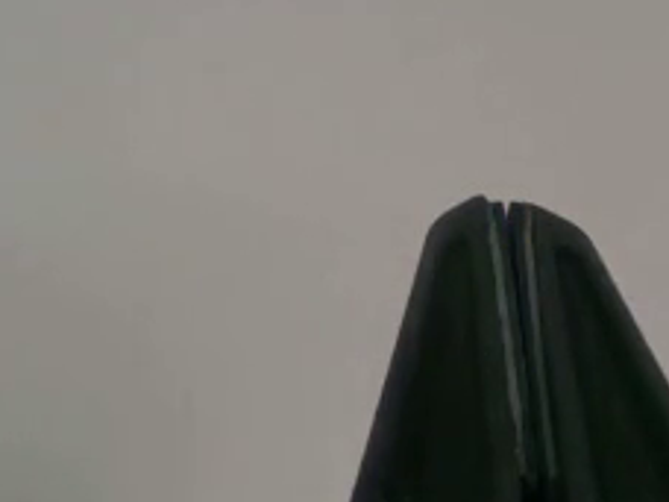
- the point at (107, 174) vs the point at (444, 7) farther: The point at (444, 7).
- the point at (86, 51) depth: 48 centimeters.
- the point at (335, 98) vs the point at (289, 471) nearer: The point at (289, 471).
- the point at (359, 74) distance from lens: 47 centimeters.
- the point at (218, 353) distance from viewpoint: 38 centimeters.
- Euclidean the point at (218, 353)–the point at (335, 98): 15 centimeters.
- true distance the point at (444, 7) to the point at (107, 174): 20 centimeters.
